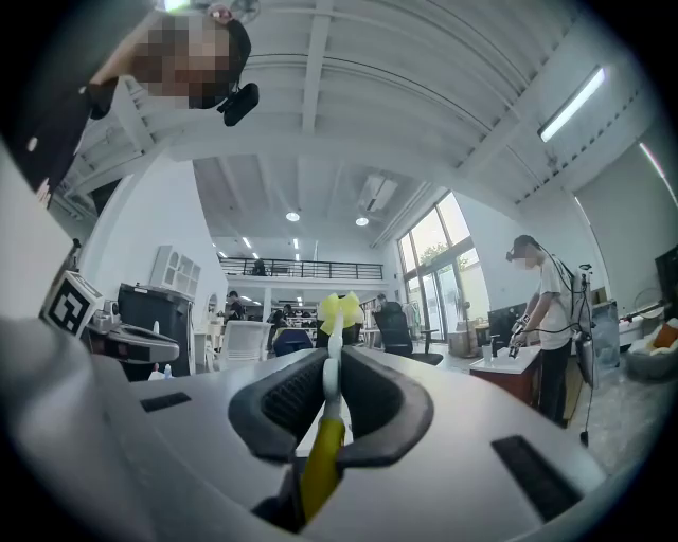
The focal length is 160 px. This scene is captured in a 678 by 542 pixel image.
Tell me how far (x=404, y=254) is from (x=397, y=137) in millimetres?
5900

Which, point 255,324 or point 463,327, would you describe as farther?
point 463,327

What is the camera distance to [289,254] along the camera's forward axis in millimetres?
7573

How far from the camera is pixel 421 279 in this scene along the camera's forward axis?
5.460 metres

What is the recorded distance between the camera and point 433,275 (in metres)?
4.912

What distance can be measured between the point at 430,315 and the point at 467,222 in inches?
126.37

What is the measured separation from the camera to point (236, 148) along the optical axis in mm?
1148

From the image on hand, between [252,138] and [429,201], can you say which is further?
[429,201]

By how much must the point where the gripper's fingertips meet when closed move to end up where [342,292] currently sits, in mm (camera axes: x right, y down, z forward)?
(262, 1112, 6970)

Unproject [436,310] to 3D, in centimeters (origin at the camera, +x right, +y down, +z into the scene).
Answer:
(326.2, 143.5, 460.5)

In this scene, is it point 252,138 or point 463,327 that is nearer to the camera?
point 252,138

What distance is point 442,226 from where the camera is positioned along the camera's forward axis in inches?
177.90

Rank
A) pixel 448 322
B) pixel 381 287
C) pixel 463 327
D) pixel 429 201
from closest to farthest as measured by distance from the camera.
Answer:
pixel 463 327
pixel 448 322
pixel 429 201
pixel 381 287

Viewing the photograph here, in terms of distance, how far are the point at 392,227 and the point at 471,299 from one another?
163.58 inches

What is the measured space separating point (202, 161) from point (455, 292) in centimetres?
917.1

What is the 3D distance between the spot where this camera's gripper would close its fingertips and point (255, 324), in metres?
1.555

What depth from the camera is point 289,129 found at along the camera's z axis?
1165 mm

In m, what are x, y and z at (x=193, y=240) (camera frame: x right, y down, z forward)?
(-2.851, -0.517, 2.510)

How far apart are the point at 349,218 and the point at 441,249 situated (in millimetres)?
3962

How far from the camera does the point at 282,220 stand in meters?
6.733

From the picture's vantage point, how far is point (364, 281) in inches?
283.33

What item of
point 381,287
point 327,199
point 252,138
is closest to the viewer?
point 252,138

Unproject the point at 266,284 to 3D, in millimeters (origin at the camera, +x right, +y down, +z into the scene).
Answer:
(-2967, 734, 6352)

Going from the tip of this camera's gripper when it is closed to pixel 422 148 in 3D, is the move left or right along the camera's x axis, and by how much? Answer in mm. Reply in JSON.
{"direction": "right", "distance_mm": 972}

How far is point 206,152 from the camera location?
3.631 feet

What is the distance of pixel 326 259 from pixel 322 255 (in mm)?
281

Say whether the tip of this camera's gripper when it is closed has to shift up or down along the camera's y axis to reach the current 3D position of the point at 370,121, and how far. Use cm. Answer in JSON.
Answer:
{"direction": "up", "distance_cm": 145.3}
